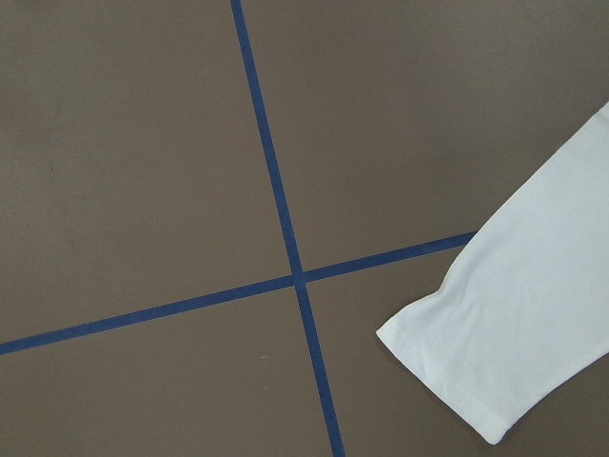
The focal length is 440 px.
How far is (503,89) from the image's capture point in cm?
42.3

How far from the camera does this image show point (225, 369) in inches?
15.43

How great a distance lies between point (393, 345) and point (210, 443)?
179mm

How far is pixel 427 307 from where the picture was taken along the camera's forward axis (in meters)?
0.389

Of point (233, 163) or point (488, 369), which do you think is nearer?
point (488, 369)

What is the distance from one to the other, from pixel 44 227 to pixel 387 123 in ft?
1.124

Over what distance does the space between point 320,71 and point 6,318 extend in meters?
0.378

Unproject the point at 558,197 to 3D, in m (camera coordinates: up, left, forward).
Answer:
(0.031, -0.230, 0.402)

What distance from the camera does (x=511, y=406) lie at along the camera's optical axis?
376 millimetres

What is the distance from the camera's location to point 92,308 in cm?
40.7

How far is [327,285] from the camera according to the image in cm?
40.0

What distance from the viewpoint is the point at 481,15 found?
43.7cm

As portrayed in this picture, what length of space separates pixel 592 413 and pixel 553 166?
0.713ft

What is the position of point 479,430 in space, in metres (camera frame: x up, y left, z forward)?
(-0.169, -0.147, 0.374)

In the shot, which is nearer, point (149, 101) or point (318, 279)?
point (318, 279)

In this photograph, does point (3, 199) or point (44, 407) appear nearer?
point (44, 407)

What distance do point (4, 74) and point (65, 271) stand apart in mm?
219

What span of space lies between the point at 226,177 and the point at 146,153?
8.4cm

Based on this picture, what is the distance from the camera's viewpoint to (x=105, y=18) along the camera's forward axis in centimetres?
45.6

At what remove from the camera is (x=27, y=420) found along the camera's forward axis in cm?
39.3

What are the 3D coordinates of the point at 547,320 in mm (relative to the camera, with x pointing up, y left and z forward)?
(-78, -211, 385)
